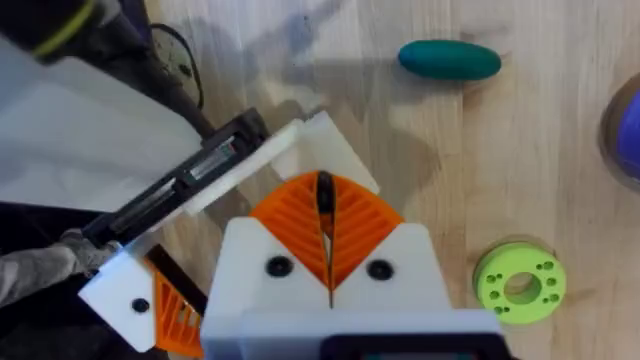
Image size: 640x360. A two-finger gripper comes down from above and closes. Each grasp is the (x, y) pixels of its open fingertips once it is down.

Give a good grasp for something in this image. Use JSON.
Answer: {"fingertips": [[444, 91], [449, 29]]}

